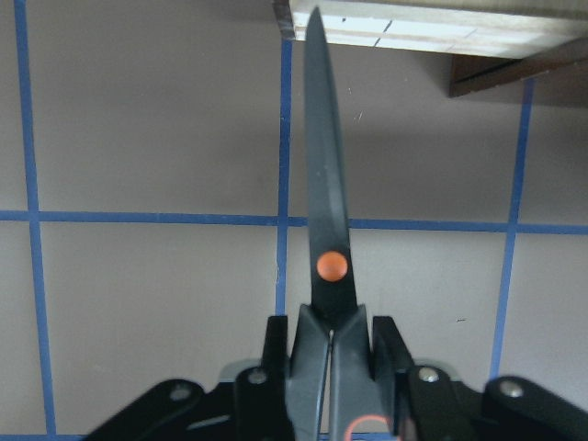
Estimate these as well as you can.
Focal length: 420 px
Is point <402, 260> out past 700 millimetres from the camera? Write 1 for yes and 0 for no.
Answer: 0
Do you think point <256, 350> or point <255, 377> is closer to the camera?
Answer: point <255, 377>
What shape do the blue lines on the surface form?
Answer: They cross to form a grid of rectangles.
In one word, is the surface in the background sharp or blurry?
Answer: Sharp
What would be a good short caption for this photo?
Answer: Gripper holding closed scissors above a blue-lined surface
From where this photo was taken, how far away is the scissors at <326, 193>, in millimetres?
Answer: 144
